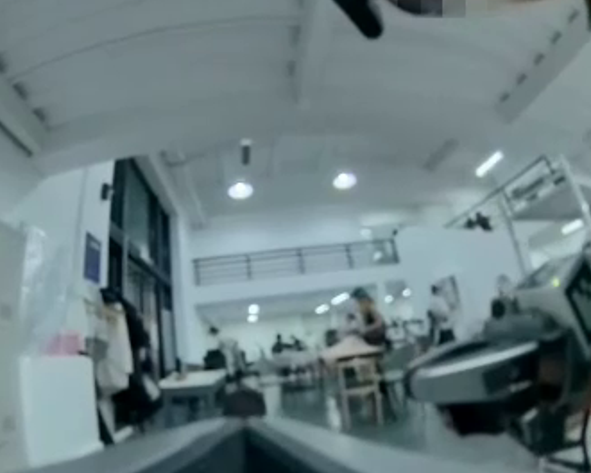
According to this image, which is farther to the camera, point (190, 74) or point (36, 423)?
point (190, 74)

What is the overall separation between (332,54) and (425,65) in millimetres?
704

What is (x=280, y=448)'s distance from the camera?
72 millimetres

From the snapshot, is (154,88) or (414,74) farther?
(414,74)

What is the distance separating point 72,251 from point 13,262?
116.2cm

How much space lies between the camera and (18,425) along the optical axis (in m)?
0.513

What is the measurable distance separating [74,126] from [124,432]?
2.846m

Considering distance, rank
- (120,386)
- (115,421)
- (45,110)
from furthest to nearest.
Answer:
(115,421) → (120,386) → (45,110)

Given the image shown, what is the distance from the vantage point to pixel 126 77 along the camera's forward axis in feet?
4.519

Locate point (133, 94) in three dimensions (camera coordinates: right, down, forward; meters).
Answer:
(-0.991, -0.971, 1.493)

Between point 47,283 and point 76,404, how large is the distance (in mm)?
659

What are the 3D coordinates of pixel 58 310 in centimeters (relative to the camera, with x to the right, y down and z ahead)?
(-128.8, 36.5, 108.3)

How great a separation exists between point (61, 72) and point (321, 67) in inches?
59.75

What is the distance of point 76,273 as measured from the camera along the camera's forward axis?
1.707m

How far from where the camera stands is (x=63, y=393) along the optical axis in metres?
0.791

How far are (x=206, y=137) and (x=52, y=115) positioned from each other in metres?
1.105

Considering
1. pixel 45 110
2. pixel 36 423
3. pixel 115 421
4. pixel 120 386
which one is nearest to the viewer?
pixel 36 423

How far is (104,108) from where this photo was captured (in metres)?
1.498

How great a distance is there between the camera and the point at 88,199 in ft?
6.862

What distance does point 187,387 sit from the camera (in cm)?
154.7

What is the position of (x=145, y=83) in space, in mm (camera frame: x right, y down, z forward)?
(-883, -1007, 1465)

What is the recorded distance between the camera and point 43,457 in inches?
21.10

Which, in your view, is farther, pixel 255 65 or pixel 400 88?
pixel 400 88
